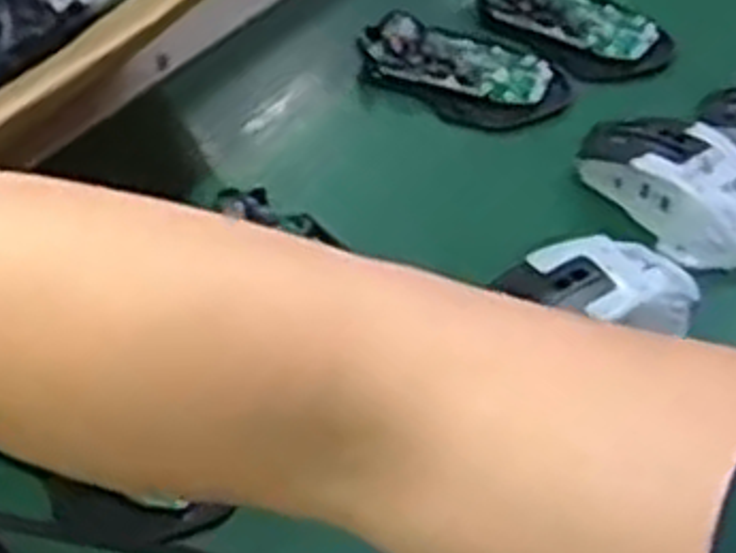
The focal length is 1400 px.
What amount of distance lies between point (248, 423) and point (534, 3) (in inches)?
19.17

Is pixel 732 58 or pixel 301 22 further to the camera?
pixel 301 22

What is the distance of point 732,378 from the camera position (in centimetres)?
33.8

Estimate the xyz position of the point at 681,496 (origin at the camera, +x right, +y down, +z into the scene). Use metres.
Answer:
(0.071, 0.050, 0.319)

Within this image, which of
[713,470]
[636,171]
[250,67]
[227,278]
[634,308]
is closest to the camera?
[713,470]

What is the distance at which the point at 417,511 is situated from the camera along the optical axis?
34.8cm

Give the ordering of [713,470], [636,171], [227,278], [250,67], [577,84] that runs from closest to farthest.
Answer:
[713,470]
[227,278]
[636,171]
[577,84]
[250,67]

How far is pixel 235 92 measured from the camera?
0.885 metres

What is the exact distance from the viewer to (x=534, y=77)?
29.72 inches

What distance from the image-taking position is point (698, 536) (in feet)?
1.038

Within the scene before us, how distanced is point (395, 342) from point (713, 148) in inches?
14.79

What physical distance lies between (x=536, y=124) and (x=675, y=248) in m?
0.114

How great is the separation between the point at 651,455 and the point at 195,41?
1.953 ft

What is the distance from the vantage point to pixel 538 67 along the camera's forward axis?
75.9 cm

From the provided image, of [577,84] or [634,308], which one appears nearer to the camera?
[634,308]

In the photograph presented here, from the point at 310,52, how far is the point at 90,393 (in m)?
0.561

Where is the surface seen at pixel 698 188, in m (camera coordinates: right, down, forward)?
(0.154, -0.041, 0.662)

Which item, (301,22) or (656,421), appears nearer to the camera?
(656,421)

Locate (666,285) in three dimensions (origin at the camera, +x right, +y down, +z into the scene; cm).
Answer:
(13.1, 0.4, 62.0)

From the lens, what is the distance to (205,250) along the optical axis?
36.1cm

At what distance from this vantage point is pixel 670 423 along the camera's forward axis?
1.072 feet

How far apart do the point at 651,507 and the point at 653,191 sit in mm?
372

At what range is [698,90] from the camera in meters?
0.764
